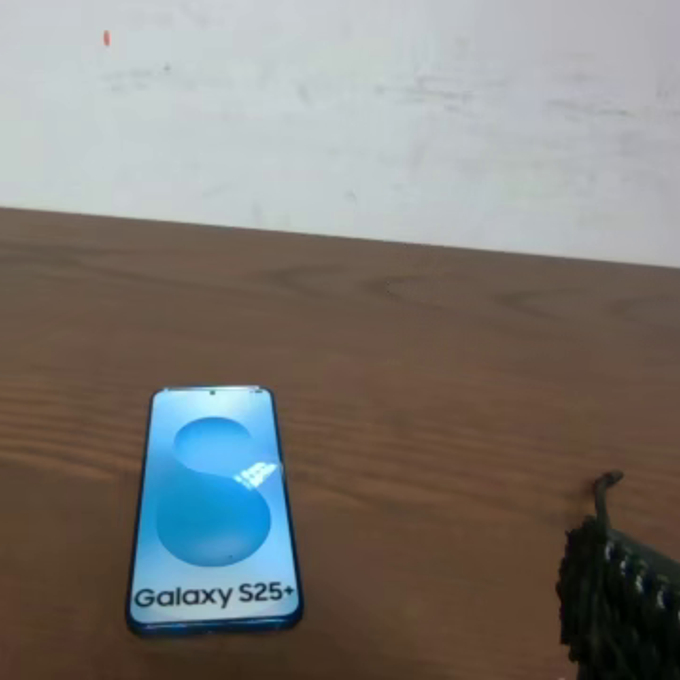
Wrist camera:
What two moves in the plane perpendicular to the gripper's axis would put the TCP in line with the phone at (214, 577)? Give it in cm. Left by 2.3 cm / down by 14.1 cm.
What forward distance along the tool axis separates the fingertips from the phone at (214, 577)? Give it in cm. 12.6 cm.
